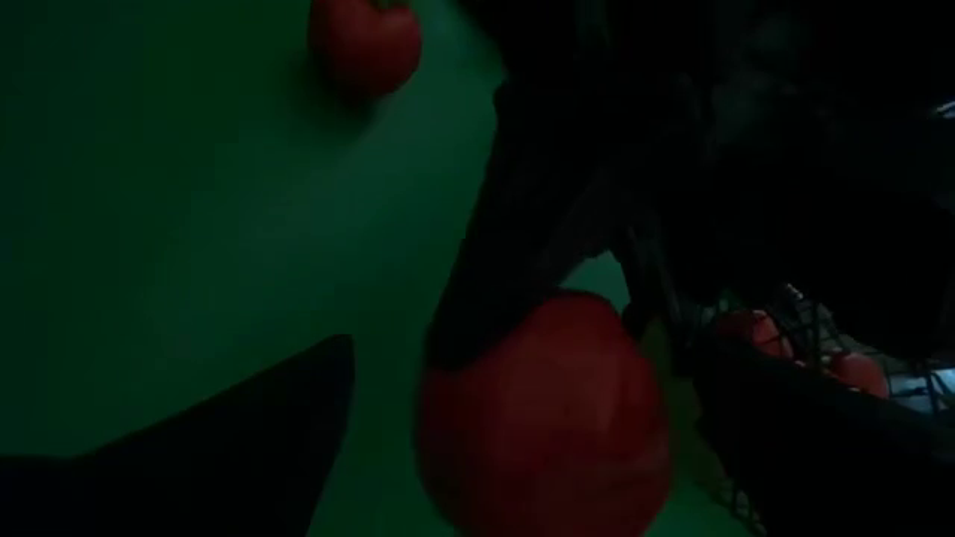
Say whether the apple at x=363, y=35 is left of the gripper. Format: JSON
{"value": true}
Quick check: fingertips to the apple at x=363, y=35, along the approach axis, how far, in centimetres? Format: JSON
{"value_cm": 21.2}
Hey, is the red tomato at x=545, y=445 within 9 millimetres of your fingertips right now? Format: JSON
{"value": false}
